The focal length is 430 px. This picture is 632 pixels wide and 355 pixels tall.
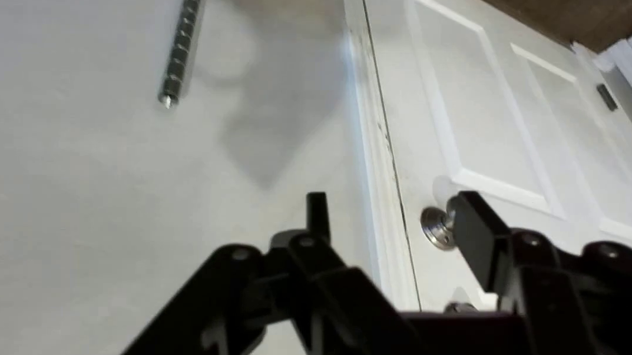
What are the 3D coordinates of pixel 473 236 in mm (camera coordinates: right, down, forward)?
(55, 21, 151)

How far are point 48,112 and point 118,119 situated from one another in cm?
6.3

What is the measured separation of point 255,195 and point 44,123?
0.218 m

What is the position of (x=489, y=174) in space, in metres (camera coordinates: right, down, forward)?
(0.323, -0.005, 0.803)

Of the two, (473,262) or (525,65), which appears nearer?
(473,262)

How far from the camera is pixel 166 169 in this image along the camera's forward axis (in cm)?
45.3

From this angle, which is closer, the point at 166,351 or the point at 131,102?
the point at 166,351

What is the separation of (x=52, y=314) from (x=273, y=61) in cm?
45.0

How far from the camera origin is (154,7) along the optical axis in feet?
1.908

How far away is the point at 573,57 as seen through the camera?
149.8 centimetres

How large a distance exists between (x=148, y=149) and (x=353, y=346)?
1.385 feet

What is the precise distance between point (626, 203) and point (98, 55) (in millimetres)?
1134

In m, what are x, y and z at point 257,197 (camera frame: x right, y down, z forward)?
(-0.067, 0.023, 0.494)

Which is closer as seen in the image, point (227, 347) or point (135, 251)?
point (227, 347)

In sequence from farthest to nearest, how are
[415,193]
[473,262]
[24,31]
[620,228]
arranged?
[620,228]
[415,193]
[24,31]
[473,262]

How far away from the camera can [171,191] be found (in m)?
0.443

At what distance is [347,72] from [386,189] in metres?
0.243

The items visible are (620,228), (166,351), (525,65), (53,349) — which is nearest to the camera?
(166,351)

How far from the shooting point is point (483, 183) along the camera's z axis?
30.65 inches

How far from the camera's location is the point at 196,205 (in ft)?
1.473

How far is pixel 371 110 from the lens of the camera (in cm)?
70.4

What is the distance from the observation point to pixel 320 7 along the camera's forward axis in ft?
2.712

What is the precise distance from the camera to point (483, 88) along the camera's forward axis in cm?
100.5
